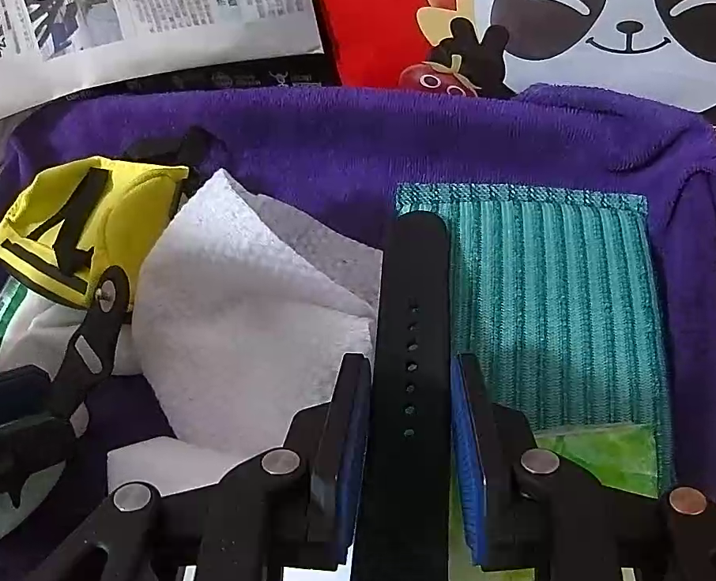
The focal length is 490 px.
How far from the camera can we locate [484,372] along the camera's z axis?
5.38 inches

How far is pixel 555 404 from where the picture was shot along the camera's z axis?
12.8 centimetres

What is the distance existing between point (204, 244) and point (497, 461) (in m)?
0.105

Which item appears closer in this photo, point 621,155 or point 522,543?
point 522,543

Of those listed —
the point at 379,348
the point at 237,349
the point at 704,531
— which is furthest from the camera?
the point at 237,349

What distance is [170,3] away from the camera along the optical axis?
0.167m

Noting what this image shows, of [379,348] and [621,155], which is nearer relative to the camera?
[379,348]

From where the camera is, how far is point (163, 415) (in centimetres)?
16.9

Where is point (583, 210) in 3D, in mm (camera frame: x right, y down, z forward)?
(79, -27, 156)

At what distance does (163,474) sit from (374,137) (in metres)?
0.140

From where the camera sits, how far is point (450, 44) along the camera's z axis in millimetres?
157

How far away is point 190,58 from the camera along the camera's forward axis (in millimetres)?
191

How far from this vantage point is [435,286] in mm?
138

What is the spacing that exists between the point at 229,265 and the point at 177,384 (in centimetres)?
5.0

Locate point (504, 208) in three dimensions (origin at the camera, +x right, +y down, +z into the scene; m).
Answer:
(0.051, -0.028, 0.162)

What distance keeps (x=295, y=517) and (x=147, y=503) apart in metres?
0.025

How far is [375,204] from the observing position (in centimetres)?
18.7

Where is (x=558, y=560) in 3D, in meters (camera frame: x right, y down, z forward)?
(0.027, 0.039, 0.057)

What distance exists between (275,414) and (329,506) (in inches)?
2.47

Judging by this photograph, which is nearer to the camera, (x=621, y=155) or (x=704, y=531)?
(x=704, y=531)

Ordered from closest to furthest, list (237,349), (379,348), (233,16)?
(379,348) → (237,349) → (233,16)

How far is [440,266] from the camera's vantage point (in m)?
0.142

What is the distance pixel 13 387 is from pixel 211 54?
0.513 feet
